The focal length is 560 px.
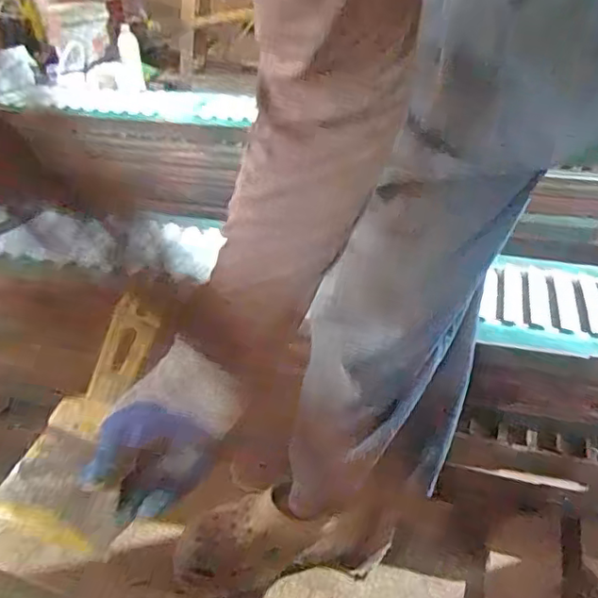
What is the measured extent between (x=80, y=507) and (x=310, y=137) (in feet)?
1.021

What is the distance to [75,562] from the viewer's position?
0.792 meters

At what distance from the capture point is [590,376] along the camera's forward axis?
29.35 inches

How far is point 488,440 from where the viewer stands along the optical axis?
29.35 inches

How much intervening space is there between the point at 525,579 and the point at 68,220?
1.090m

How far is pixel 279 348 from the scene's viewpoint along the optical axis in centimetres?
38.6

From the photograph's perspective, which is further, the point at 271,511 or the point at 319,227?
the point at 271,511

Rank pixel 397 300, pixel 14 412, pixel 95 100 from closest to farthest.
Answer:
1. pixel 397 300
2. pixel 14 412
3. pixel 95 100

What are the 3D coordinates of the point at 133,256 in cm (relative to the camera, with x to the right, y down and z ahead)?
(-38.5, -9.8, 140.1)

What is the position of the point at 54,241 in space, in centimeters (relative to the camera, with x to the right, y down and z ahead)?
(-49.0, -11.2, 122.3)

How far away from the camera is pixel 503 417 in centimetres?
75.5

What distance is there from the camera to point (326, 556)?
744 mm

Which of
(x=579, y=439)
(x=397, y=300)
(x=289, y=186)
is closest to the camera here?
(x=289, y=186)

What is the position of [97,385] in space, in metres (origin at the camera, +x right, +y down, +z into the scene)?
(-0.148, 0.065, 0.438)

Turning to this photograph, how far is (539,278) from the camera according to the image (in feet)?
2.793

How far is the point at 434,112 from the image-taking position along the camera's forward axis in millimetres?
454

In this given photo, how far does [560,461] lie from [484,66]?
1.745 ft

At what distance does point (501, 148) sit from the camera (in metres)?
0.451

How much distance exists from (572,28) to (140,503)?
0.467 metres

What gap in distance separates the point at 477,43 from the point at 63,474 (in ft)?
1.458

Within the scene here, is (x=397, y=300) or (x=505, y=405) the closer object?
(x=397, y=300)

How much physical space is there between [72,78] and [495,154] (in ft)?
7.360
